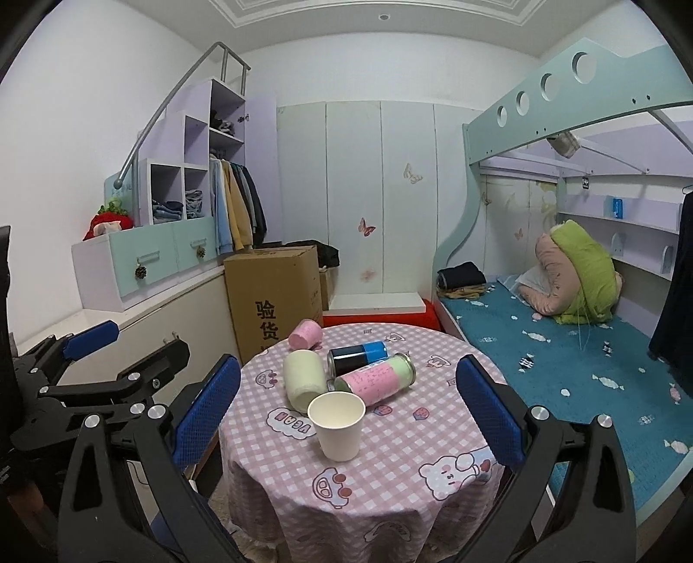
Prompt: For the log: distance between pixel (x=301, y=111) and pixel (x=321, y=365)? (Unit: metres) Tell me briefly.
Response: Around 1.88 m, point to point.

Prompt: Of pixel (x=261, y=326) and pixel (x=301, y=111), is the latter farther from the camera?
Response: yes

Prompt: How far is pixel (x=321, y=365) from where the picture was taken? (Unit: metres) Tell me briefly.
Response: Pixel (x=321, y=365) sits about 0.47 m away.

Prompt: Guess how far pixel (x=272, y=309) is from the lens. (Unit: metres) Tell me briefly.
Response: Somewhere near 1.31 m.

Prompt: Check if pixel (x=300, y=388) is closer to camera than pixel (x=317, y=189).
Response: yes

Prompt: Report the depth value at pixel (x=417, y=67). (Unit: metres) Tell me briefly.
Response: 1.51 m or so.

